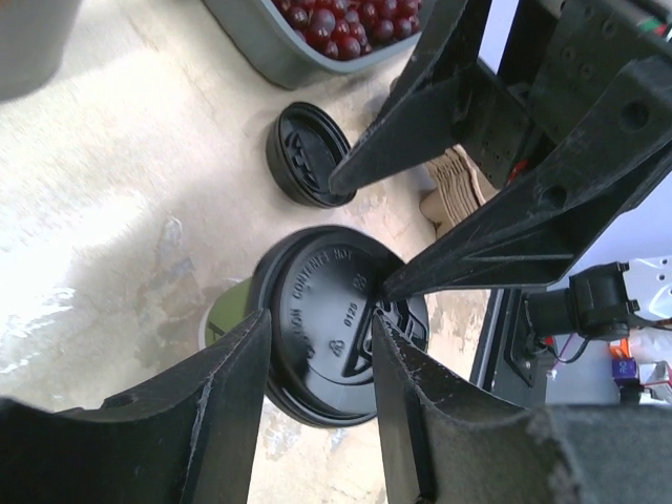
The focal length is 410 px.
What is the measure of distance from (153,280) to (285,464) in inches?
5.84

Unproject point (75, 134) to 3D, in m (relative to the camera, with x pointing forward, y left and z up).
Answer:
(0.232, 0.153, 0.069)

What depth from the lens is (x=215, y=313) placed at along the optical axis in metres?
0.251

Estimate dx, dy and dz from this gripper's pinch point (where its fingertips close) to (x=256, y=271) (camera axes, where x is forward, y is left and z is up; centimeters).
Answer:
(2.2, 2.8, 1.8)

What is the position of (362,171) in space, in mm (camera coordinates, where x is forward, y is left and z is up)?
(213, -10, 43)

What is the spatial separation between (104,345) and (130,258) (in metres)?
0.051

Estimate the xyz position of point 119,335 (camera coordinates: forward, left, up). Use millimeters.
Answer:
(222, 122, -44)

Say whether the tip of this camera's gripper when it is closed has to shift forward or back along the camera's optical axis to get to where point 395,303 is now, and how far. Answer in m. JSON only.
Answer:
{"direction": "forward", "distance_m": 0.040}

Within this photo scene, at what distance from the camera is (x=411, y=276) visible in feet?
0.560

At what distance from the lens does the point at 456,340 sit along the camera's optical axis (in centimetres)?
45.9

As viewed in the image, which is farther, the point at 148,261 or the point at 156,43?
the point at 156,43

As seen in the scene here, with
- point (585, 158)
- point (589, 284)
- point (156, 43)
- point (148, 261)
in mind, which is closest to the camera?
point (585, 158)

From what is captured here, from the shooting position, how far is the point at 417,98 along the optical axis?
189 mm

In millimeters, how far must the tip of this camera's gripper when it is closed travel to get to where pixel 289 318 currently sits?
14

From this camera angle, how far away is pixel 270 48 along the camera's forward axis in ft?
1.020

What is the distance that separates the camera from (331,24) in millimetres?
342

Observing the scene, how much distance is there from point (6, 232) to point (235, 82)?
0.645 ft

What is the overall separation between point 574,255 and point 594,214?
0.023m

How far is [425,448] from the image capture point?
0.061 m

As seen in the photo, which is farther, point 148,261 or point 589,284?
point 589,284

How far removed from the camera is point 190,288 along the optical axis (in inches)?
10.13

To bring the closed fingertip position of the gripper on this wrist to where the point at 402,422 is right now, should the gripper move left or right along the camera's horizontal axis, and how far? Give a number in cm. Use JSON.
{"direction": "right", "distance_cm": 2.0}

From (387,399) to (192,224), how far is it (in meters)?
0.210

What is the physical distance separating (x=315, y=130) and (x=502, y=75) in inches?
7.98

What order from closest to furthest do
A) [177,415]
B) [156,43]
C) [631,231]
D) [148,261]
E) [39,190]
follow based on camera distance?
[177,415]
[39,190]
[148,261]
[156,43]
[631,231]

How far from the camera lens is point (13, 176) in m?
0.206

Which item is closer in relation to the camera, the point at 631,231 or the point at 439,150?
the point at 439,150
